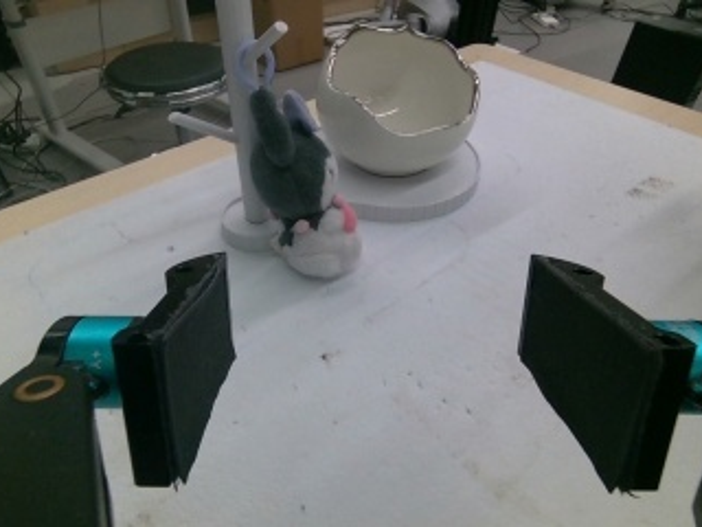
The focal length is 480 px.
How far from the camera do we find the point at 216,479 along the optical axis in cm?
23.4

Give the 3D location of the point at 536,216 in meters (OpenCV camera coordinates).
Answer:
(0.155, -0.040, 0.405)

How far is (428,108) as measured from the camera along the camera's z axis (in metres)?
0.432

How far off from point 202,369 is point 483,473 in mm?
204

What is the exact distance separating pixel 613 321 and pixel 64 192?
1.600 ft

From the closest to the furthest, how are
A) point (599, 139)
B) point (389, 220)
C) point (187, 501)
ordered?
1. point (187, 501)
2. point (389, 220)
3. point (599, 139)

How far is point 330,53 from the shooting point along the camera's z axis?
0.385m

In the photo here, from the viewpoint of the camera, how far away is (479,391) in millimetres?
278

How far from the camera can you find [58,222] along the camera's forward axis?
1.236 feet

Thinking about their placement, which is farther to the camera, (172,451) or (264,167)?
(264,167)

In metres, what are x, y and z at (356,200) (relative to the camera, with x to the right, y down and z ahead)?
(0.004, -0.051, 0.387)

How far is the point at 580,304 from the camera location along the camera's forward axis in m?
0.087

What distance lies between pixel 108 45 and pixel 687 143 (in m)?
1.688

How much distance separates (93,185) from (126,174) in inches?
1.29

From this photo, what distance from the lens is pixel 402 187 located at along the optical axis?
0.406 metres

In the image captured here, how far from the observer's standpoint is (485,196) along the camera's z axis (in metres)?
0.424

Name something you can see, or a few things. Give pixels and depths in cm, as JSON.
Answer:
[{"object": "grey plush toy", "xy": [306, 183], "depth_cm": 29.1}]

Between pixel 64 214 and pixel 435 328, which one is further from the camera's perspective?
pixel 64 214
